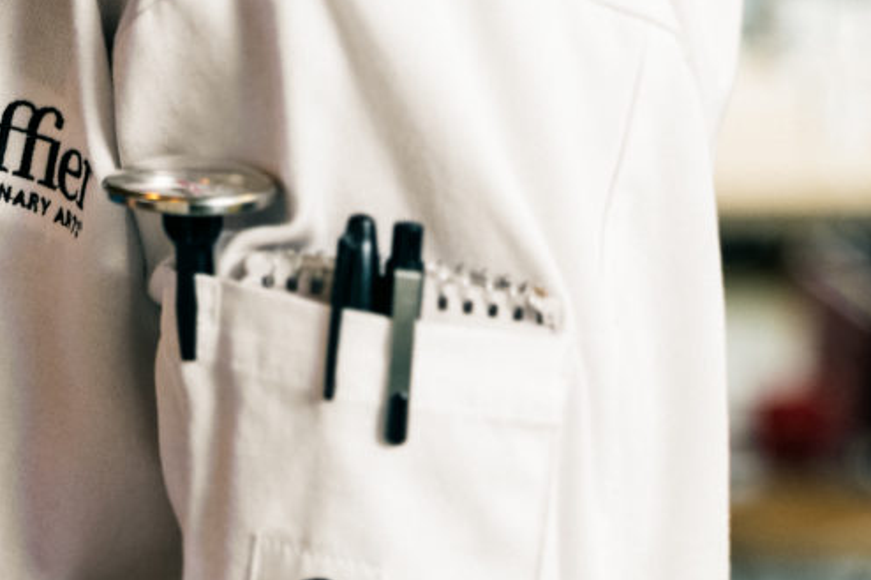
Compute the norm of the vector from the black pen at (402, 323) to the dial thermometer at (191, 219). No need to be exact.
~56 mm.
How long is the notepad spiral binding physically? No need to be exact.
~76 mm.
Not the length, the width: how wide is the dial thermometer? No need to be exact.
~38 mm.
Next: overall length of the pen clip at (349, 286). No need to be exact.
~44 mm.
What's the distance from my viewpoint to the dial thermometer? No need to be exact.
~595 mm.
